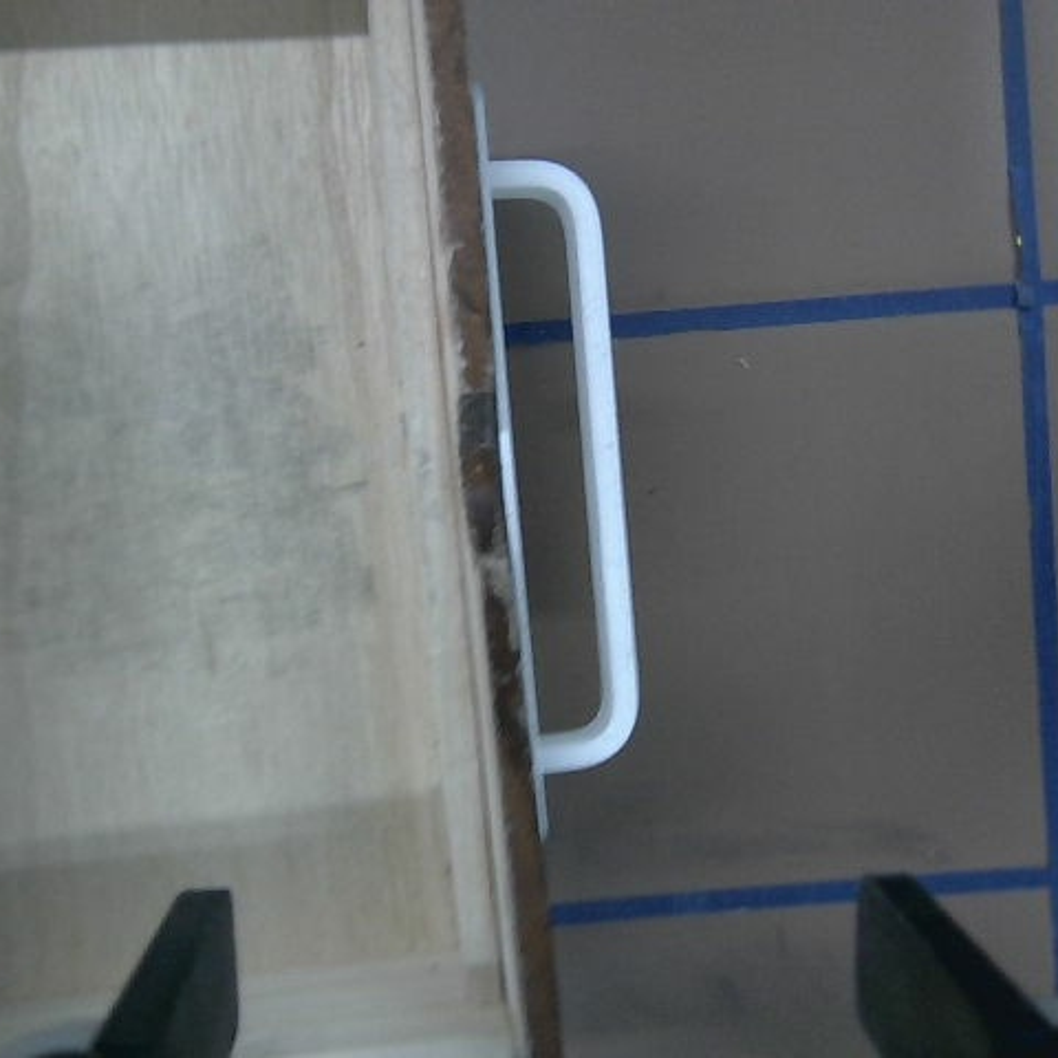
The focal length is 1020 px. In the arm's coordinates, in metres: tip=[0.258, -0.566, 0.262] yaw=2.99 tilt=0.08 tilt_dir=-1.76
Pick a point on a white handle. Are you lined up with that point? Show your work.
White handle: pixel (543, 181)
Going straight down, the gripper lands at: (514, 758)
Error right in the image: about 0.012 m
Error up in the image: about 0.148 m
Image right, in the arm's axes = (cos(yaw), sin(yaw)) = (cos(2.99), sin(2.99)) = (-0.989, 0.151)
Image up, in the arm's axes = (-sin(yaw), cos(yaw)) = (-0.151, -0.989)
Move = error right * image right + error up * image up = 0.012 * (-0.989, 0.151) + 0.148 * (-0.151, -0.989) = (-0.034, -0.145) m
New position = tip + move = (0.258, -0.566) + (-0.034, -0.145) = (0.224, -0.711) m
Distance to move = sqrt((-0.034)^2 + (-0.145)^2) = 0.149 m
Lined up (within 0.02 m)? 0.149 >= 0.02, so no
